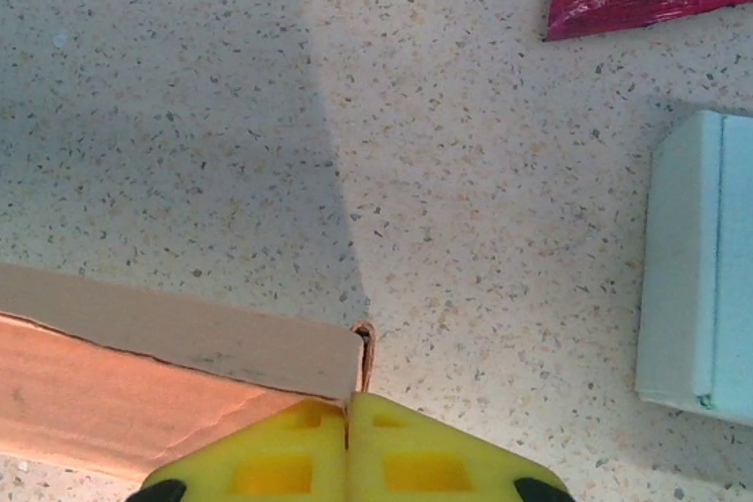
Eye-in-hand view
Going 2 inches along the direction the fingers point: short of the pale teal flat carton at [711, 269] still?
Yes
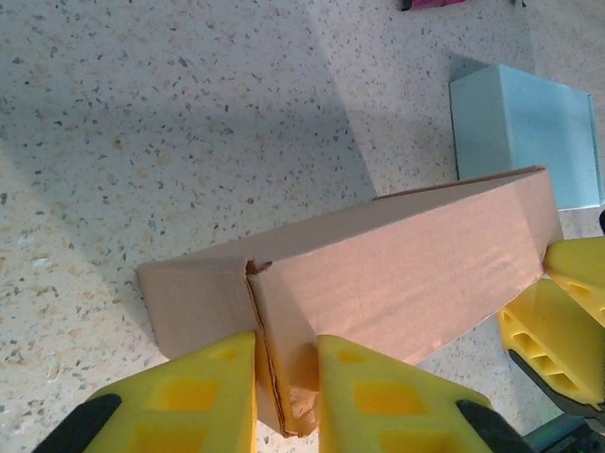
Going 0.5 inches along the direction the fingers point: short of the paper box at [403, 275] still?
Yes
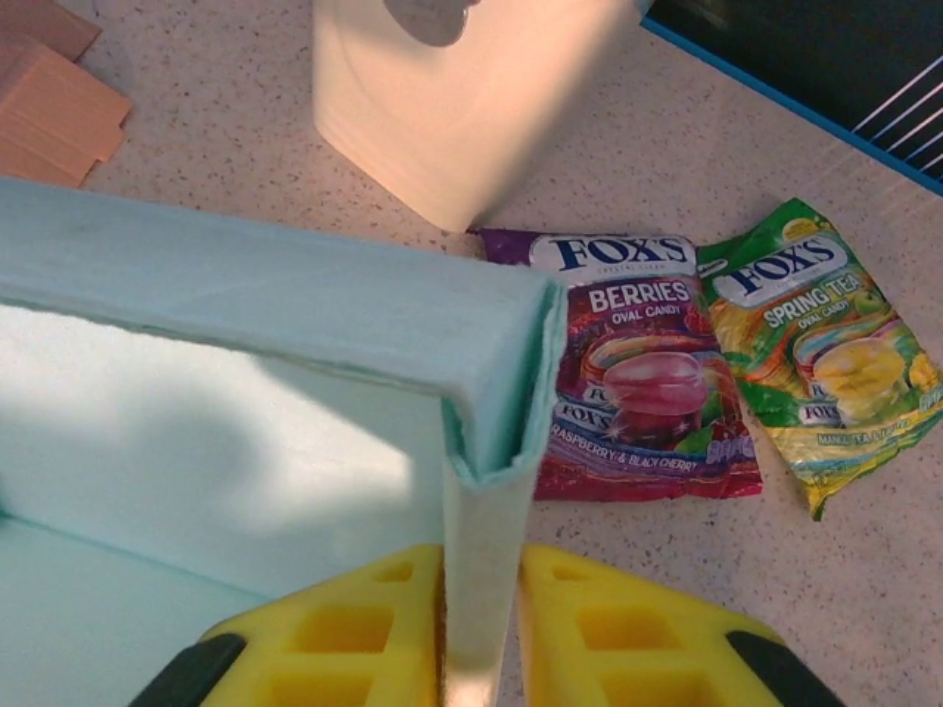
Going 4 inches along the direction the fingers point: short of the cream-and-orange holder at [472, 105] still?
Yes
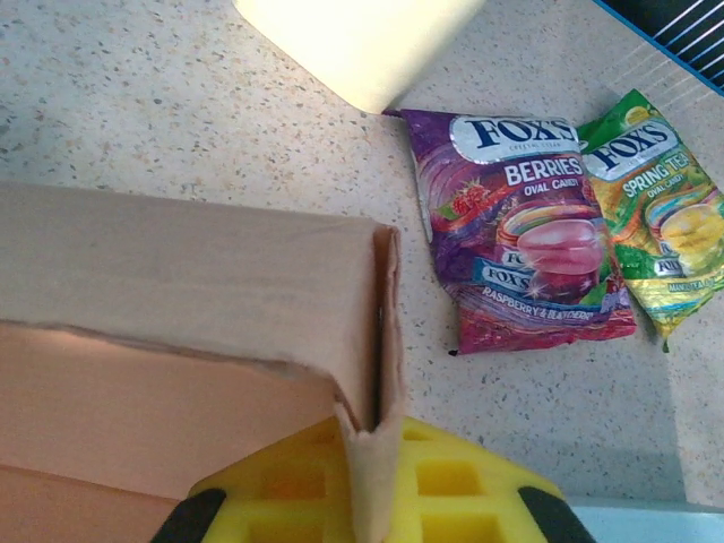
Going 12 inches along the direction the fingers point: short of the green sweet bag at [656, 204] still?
No
